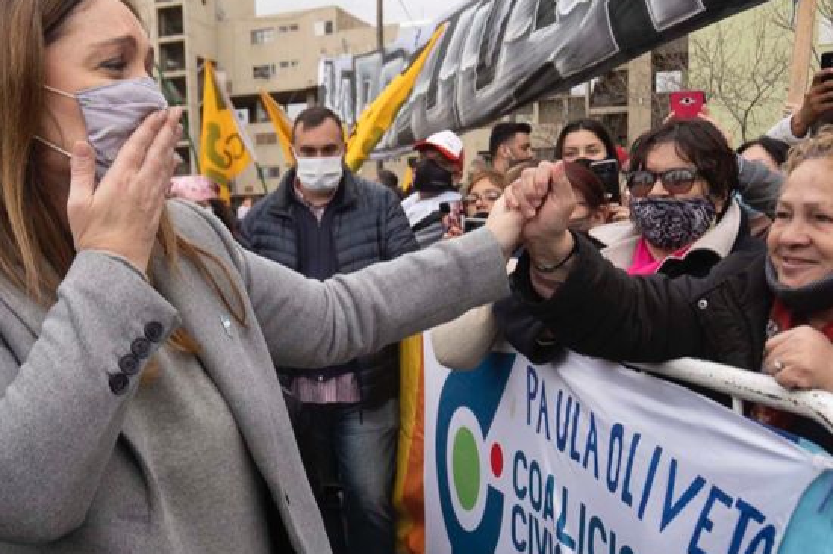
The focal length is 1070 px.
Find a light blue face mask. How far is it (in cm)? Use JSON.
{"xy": [112, 115], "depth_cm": 118.2}
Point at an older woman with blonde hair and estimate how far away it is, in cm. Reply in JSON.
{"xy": [829, 309], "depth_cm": 151.9}
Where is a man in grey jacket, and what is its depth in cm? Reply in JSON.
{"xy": [353, 391], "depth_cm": 289.7}
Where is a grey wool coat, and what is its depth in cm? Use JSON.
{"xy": [97, 506], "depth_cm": 110.7}
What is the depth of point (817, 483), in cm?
120.8
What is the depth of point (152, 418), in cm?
117.6
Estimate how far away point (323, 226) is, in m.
3.129
